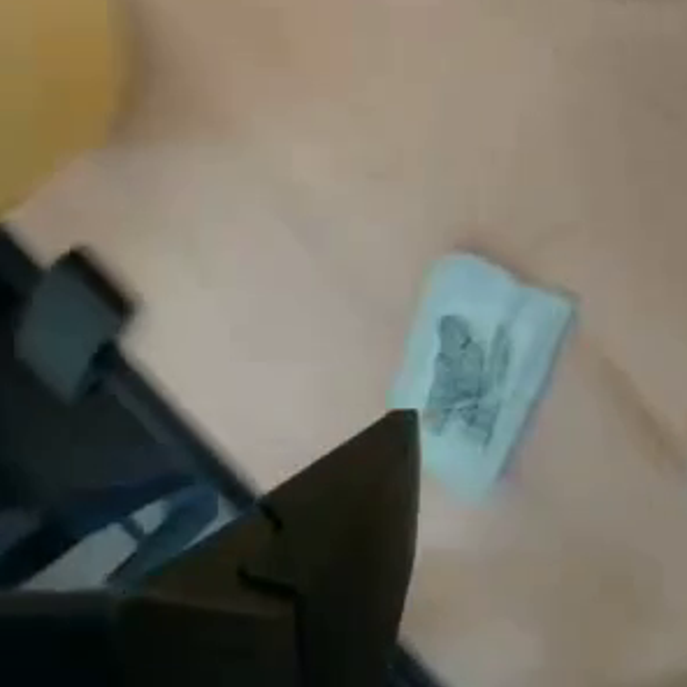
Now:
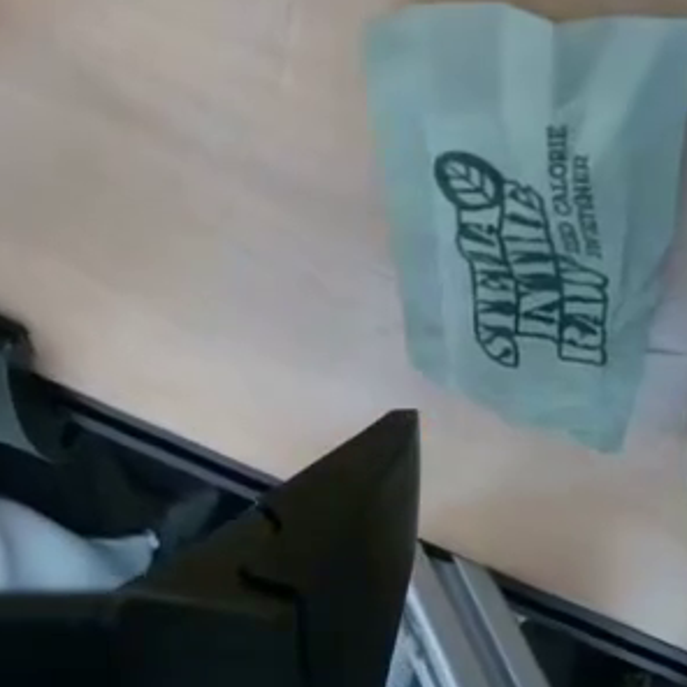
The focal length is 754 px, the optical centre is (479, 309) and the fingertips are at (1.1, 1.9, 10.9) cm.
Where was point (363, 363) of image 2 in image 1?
[349, 391]
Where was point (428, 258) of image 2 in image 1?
[419, 362]
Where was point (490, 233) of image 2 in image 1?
[453, 361]
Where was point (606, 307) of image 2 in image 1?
[496, 418]
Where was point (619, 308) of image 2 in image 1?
[502, 419]
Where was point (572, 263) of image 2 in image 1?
[486, 390]
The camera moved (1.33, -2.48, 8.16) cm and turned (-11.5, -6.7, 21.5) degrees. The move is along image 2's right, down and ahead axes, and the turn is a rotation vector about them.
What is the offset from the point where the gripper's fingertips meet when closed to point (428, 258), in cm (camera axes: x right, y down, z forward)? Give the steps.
Match in image 1: (419, 362)
Lens distortion: small
With the camera's turn undone = (419, 362) rotated by (11.5, 6.7, -21.5) degrees = (501, 215)
Disparity in x = 501 − 428 = 73 px
Pixels from centre = 501 − 479 = 22 px
Depth = (focal length × move right − pixels from centre × move ahead) ÷ disparity = (754 × 1.33 − 22 × 8.16) ÷ 73 = (1002.82 − 179.52) ÷ 73 = 823.3 ÷ 73 = 11.3 cm
Right of the camera = (x − centre x) × depth ÷ focal length = (428 − 479) × 11.3 ÷ 754 = -0.8 cm
Down from the camera = (y − centre y) × depth ÷ focal length = (258 − 309) × 11.3 ÷ 754 = -0.8 cm
Offset = (right, down, depth) − fingertips = (-0.8, -0.8, 11.3) − (1.1, 1.9, 10.9) = (-1.9, -2.7, 0.4) cm
Between the fingers? no
